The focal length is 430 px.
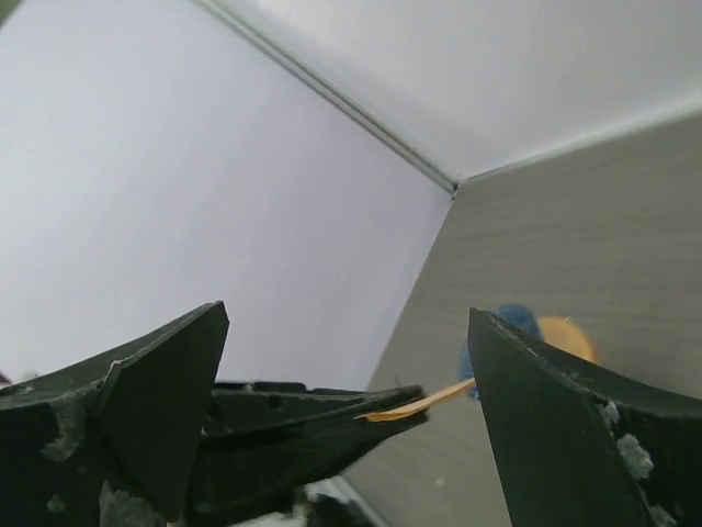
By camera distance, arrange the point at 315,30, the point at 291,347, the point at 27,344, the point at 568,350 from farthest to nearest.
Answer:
the point at 291,347, the point at 315,30, the point at 27,344, the point at 568,350

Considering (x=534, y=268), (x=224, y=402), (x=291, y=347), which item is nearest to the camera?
(x=224, y=402)

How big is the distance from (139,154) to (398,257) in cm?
61.0

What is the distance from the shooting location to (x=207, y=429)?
0.631ft

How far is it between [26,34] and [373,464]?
950mm

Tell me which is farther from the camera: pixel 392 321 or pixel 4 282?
pixel 392 321

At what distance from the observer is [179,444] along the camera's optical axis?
11.1 cm

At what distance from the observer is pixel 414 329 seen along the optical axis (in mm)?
865

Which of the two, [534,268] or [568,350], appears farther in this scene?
[534,268]

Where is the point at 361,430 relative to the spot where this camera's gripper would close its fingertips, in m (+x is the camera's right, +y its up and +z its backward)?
(0.007, -0.069, -0.073)

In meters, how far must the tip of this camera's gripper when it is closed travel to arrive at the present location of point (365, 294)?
0.883

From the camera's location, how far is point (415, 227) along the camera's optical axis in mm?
1089

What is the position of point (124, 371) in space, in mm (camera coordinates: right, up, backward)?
(-46, -22, -86)

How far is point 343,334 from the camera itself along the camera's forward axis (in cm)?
100.7

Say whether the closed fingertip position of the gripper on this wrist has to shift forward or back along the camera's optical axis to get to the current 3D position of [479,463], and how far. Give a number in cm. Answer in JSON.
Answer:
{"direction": "forward", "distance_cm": 42.1}

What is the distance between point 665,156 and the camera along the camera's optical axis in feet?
1.962

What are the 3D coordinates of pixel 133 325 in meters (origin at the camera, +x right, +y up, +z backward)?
(-0.416, -0.118, -0.809)

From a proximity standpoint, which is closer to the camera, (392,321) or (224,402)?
(224,402)

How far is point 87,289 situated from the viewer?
772 mm

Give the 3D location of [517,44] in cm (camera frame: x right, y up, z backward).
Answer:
(25.4, 33.7, -65.7)

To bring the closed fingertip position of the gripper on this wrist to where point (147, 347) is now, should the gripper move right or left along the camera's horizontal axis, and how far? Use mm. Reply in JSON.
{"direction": "left", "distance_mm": 46}

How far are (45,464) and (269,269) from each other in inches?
34.43

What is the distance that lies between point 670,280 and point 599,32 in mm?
344

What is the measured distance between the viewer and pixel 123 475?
3.31 inches

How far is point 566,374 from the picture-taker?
86mm

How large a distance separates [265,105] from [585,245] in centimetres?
67.5

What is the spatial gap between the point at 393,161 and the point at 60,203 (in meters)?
0.701
